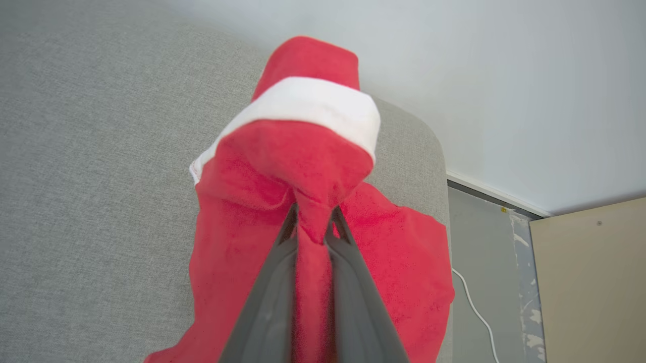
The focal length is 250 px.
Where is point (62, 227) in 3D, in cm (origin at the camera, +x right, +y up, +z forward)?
(-20.3, -2.1, 18.3)

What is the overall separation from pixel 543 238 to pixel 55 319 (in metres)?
1.232

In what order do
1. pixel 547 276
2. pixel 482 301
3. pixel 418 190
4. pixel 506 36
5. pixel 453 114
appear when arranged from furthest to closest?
pixel 547 276
pixel 482 301
pixel 453 114
pixel 506 36
pixel 418 190

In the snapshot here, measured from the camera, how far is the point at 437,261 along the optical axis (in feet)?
0.890

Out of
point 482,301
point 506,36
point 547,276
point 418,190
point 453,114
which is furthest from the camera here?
point 547,276

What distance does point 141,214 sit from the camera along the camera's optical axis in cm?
20.5

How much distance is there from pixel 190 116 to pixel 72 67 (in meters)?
0.116

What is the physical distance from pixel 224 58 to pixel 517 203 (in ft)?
3.167

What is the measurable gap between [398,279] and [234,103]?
257mm

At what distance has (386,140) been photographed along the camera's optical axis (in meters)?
0.351

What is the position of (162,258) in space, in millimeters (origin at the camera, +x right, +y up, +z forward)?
(-133, -48, 202)

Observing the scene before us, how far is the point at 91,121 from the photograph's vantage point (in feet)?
0.693

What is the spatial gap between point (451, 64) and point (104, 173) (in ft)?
1.753

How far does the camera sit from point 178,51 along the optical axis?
0.891 ft

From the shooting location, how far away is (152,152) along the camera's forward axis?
222 millimetres

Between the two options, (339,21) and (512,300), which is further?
(512,300)

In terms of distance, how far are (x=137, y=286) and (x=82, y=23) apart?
0.924ft

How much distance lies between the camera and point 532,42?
380 millimetres

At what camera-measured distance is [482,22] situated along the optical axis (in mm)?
372

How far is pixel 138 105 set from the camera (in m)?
0.231

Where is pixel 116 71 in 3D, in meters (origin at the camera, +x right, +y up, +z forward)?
(-0.205, 0.129, 0.235)

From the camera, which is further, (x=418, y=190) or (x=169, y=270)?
(x=418, y=190)

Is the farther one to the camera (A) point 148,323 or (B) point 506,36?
(B) point 506,36
